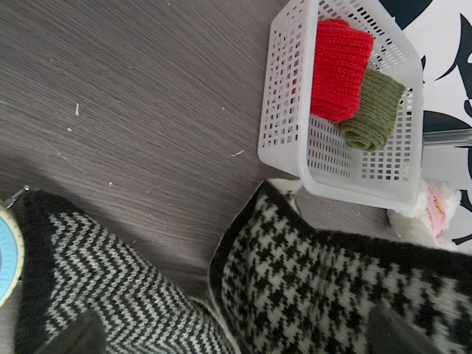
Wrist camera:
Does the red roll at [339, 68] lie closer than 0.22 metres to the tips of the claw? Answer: No
